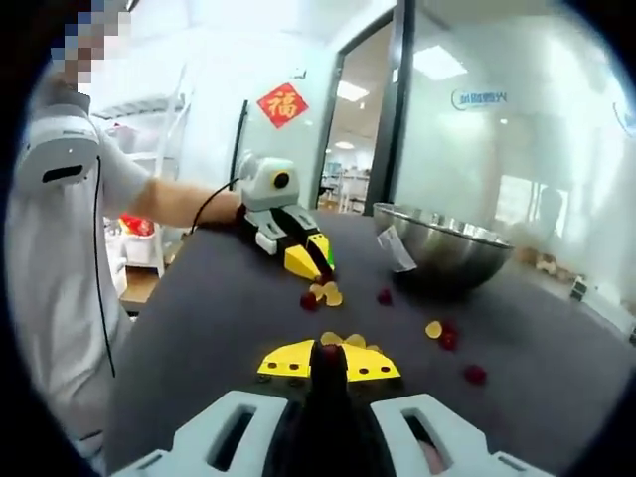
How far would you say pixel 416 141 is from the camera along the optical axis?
757mm

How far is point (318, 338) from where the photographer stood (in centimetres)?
14.1

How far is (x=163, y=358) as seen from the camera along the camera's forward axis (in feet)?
0.27

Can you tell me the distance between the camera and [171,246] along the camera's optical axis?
4.415ft

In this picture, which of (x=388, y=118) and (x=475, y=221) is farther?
(x=388, y=118)

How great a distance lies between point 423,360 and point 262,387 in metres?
0.12

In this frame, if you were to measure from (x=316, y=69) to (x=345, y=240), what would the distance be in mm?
1906

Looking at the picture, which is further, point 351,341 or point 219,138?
point 219,138

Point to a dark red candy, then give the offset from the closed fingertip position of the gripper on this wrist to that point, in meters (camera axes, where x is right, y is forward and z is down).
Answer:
[329, 355], offset (-0.010, -0.018, 0.009)

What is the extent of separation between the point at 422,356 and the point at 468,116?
76.9 cm

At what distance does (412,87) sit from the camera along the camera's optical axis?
71.8 centimetres

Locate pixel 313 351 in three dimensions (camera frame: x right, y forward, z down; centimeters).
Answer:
(-0.7, 9.6, 5.4)

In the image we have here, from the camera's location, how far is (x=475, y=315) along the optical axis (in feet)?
0.63

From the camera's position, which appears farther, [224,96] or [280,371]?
[224,96]

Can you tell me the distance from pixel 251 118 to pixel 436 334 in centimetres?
191.2

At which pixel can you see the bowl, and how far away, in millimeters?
(447, 248), 179 millimeters

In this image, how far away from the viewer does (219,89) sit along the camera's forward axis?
1.31m

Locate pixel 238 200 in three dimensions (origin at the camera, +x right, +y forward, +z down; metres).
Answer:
(-0.157, 0.341, -0.077)

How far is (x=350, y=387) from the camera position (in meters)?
0.07
